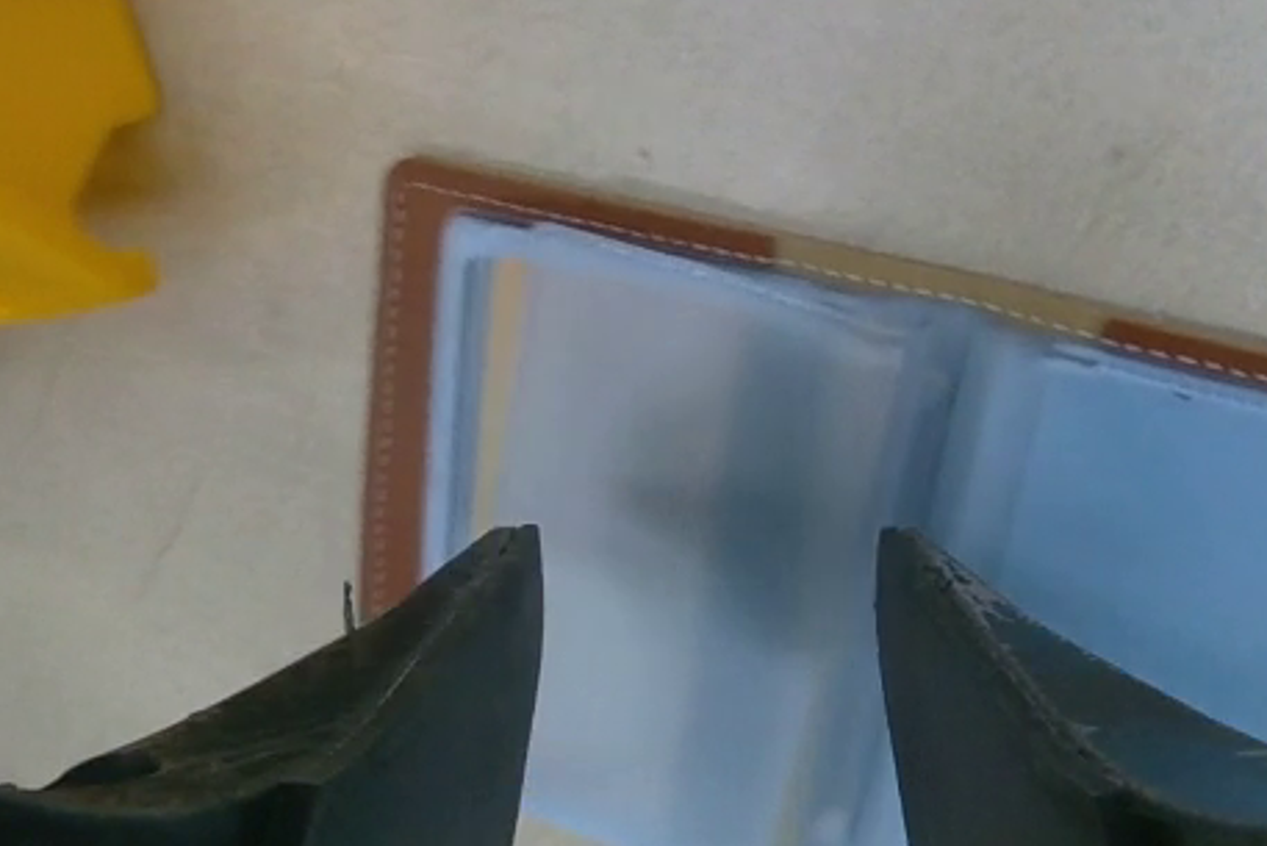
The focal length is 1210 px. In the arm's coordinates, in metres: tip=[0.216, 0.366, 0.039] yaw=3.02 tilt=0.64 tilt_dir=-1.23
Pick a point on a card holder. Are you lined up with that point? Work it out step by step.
Card holder: pixel (711, 395)
Going straight down, the gripper lands at: (745, 523)
Gap right in the picture: about -0.004 m
Gap up in the picture: about 0.019 m
Picture right, in the arm's axes = (cos(yaw), sin(yaw)) = (cos(3.02), sin(3.02)) = (-0.993, 0.121)
Picture up, in the arm's axes = (-sin(yaw), cos(yaw)) = (-0.121, -0.993)
Move = gap right * picture right + gap up * picture up = -0.004 * (-0.993, 0.121) + 0.019 * (-0.121, -0.993) = (0.002, -0.019) m
Target = tip + move = (0.216, 0.366) + (0.002, -0.019) = (0.218, 0.347) m
Distance to move = sqrt(0.002^2 + (-0.019)^2) = 0.019 m
Lined up (within 0.02 m)? 0.019 < 0.02, so yes
